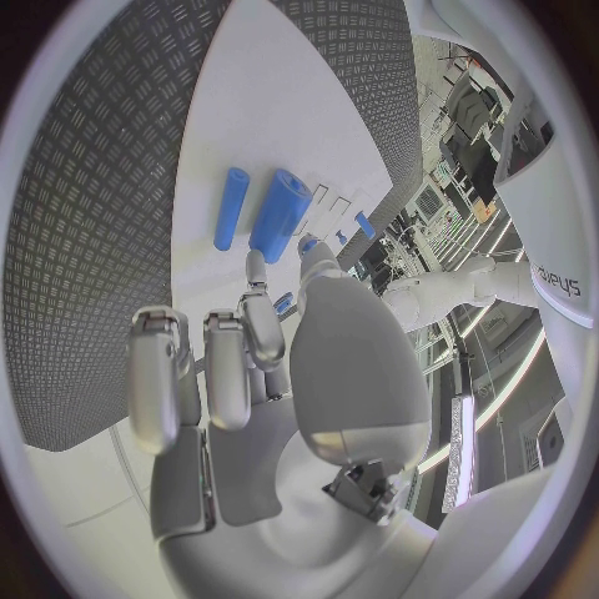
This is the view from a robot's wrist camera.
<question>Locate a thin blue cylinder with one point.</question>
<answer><230, 207></answer>
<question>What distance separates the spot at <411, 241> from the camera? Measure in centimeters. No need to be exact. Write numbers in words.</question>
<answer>Sixty-five centimetres</answer>
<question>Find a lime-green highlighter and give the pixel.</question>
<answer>No lime-green highlighter visible</answer>
